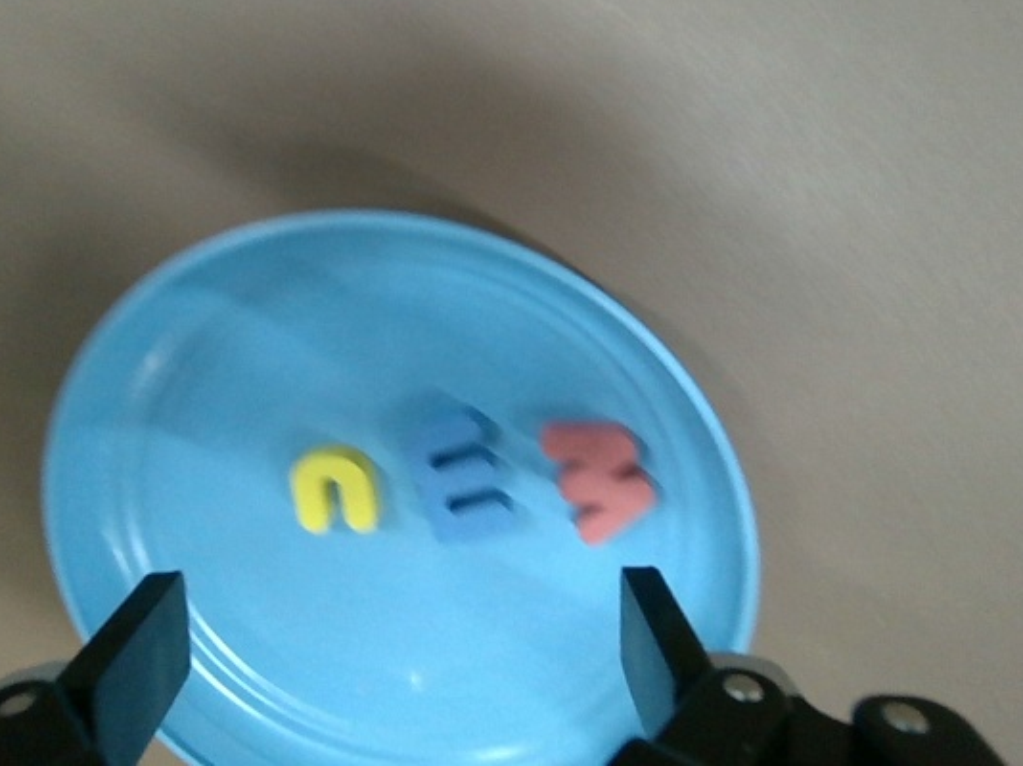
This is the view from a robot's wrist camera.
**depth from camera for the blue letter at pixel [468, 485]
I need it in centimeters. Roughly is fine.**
Roughly 20 centimeters

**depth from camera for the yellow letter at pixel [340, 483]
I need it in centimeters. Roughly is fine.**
Roughly 21 centimeters

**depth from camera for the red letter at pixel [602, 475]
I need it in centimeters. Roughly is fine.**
Roughly 19 centimeters

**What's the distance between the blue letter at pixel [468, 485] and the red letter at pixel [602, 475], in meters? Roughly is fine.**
Roughly 0.04 meters

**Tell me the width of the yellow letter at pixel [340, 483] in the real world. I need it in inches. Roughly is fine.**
Roughly 1 inch

